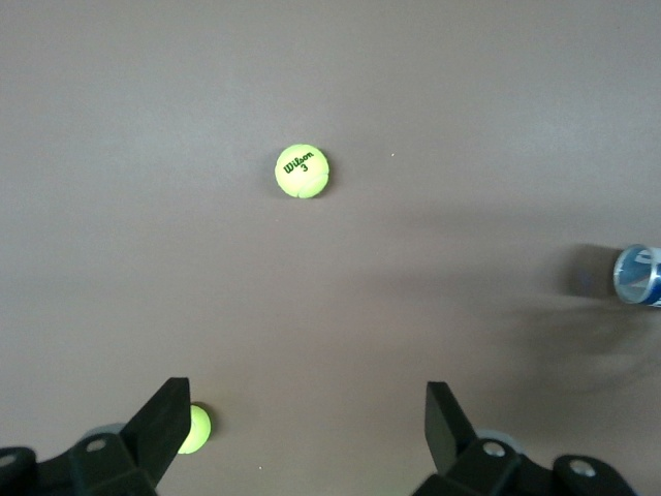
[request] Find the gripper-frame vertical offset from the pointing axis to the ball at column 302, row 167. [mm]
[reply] 136 up
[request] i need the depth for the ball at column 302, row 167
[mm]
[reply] 490
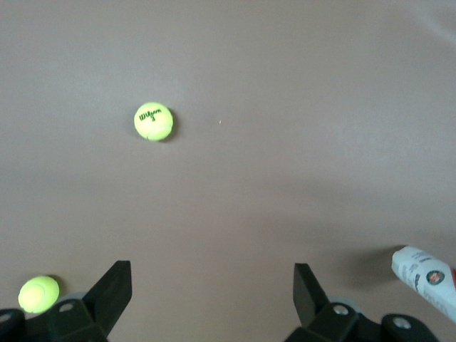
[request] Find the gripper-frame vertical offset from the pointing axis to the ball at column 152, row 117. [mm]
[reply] 133 up
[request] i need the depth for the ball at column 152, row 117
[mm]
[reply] 482
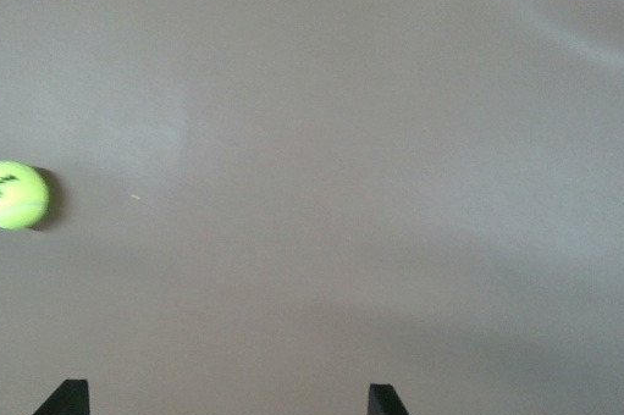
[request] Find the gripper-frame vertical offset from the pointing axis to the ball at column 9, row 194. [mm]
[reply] 72 up
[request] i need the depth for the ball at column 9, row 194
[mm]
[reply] 456
